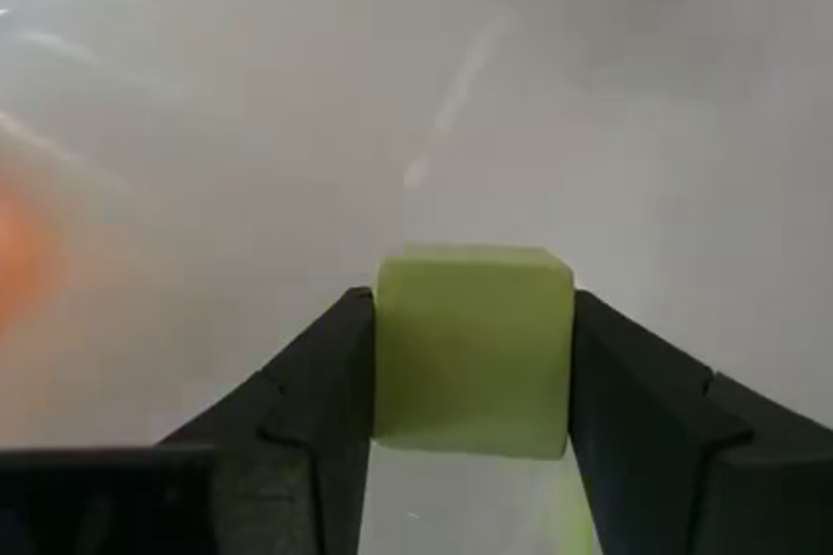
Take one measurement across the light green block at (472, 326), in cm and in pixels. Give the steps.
Physical span ~ 3.4 cm
Opposite edges: (469, 454), (475, 247)
Span in the image = sqrt((475 - 469)**2 + (454 - 247)**2) = 207 px
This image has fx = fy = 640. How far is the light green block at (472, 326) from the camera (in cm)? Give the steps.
Distance from the camera = focal length * physical span / span in the image = 640 * 3.4 / 207 = 10.5 cm
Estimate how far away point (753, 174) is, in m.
0.268
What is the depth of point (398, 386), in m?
0.104
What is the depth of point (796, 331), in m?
0.252
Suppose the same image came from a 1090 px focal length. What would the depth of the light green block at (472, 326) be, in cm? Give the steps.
Distance from the camera = focal length * physical span / span in the image = 1090 * 3.4 / 207 = 17.9 cm
